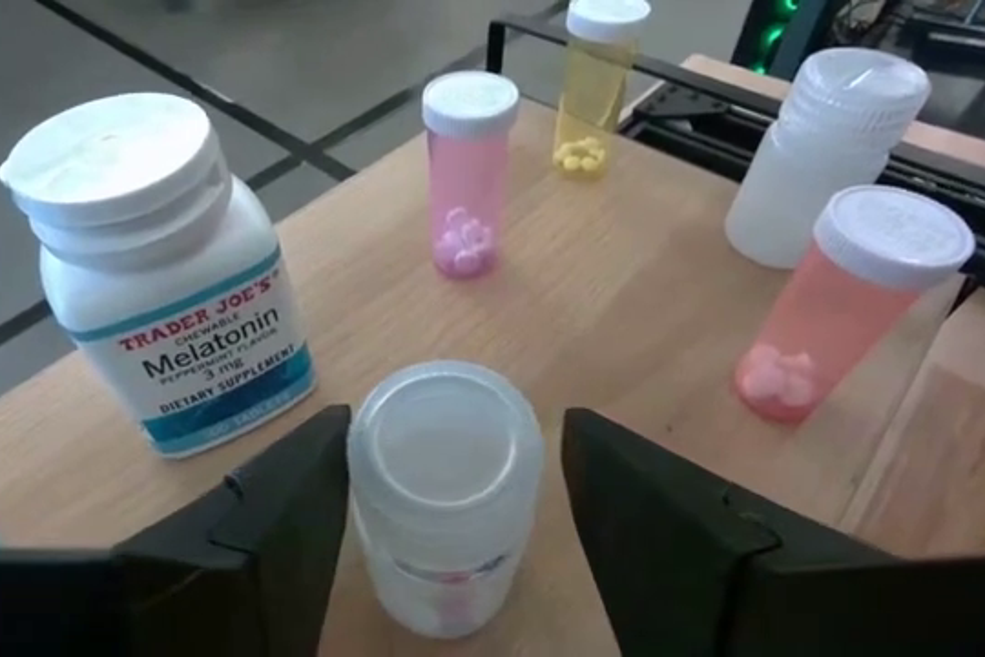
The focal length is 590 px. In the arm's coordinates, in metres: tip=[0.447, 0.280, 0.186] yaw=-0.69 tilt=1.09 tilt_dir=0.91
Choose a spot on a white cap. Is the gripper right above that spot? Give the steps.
White cap: at (444, 466)
Going straight down, the gripper lands at: (468, 436)
Gap right in the image: about -0.005 m
Gap up in the image: about -0.010 m
Image right, in the arm's axes = (cos(yaw), sin(yaw)) = (cos(-0.69), sin(-0.69)) = (0.771, -0.637)
Image up, in the arm's axes = (-sin(yaw), cos(yaw)) = (0.637, 0.771)
Move = gap right * image right + gap up * image up = -0.005 * (0.771, -0.637) + (-0.010) * (0.637, 0.771) = (-0.010, -0.005) m
Goal = tip + move = (0.447, 0.280) + (-0.010, -0.005) = (0.437, 0.275) m
Length of the move = sqrt((-0.010)^2 + (-0.005)^2) = 0.011 m
Lined up (within 0.02 m)? 0.011 < 0.02, so yes
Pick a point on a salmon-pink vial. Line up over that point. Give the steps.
Salmon-pink vial: at (838, 302)
Going straight down, the gripper lands at: (468, 436)
Gap right in the image: about 0.083 m
Gap up in the image: about 0.033 m
Image right, in the arm's axes = (cos(yaw), sin(yaw)) = (cos(-0.69), sin(-0.69)) = (0.771, -0.637)
Image up, in the arm's axes = (-sin(yaw), cos(yaw)) = (0.637, 0.771)
Move = gap right * image right + gap up * image up = 0.083 * (0.771, -0.637) + 0.033 * (0.637, 0.771) = (0.085, -0.027) m
Goal = tip + move = (0.447, 0.280) + (0.085, -0.027) = (0.532, 0.253) m
Length of the move = sqrt(0.085^2 + (-0.027)^2) = 0.089 m
Already lined up (within 0.02 m)? 0.089 >= 0.02, so no
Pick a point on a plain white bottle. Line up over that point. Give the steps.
Plain white bottle: at (823, 130)
Going straight down, the gripper lands at: (468, 436)
Gap right in the image: about 0.103 m
Gap up in the image: about 0.092 m
Image right, in the arm's axes = (cos(yaw), sin(yaw)) = (cos(-0.69), sin(-0.69)) = (0.771, -0.637)
Image up, in the arm's axes = (-sin(yaw), cos(yaw)) = (0.637, 0.771)
Move = gap right * image right + gap up * image up = 0.103 * (0.771, -0.637) + 0.092 * (0.637, 0.771) = (0.138, 0.005) m
Goal = tip + move = (0.447, 0.280) + (0.138, 0.005) = (0.585, 0.285) m
Length of the move = sqrt(0.138^2 + 0.005^2) = 0.138 m
Already lined up (within 0.02 m)? 0.138 >= 0.02, so no
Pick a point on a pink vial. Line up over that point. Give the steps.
Pink vial: at (469, 174)
Going straight down, the gripper lands at: (468, 436)
Gap right in the image: about 0.005 m
Gap up in the image: about 0.094 m
Image right, in the arm's axes = (cos(yaw), sin(yaw)) = (cos(-0.69), sin(-0.69)) = (0.771, -0.637)
Image up, in the arm's axes = (-sin(yaw), cos(yaw)) = (0.637, 0.771)
Move = gap right * image right + gap up * image up = 0.005 * (0.771, -0.637) + 0.094 * (0.637, 0.771) = (0.064, 0.069) m
Goal = tip + move = (0.447, 0.280) + (0.064, 0.069) = (0.511, 0.349) m
Length of the move = sqrt(0.064^2 + 0.069^2) = 0.094 m
Already lined up (within 0.02 m)? 0.094 >= 0.02, so no
